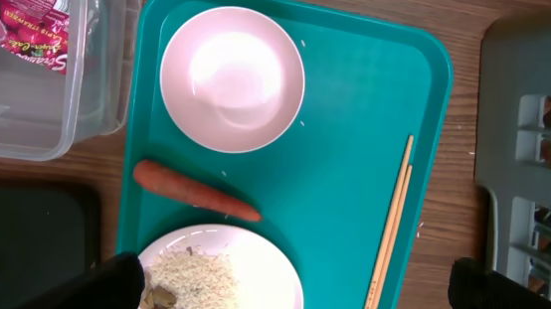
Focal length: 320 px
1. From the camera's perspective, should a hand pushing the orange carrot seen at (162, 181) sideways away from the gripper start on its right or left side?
Right
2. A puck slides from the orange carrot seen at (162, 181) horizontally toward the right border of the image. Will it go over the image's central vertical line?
Yes
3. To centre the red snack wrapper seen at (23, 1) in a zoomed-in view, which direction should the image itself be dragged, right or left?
Right
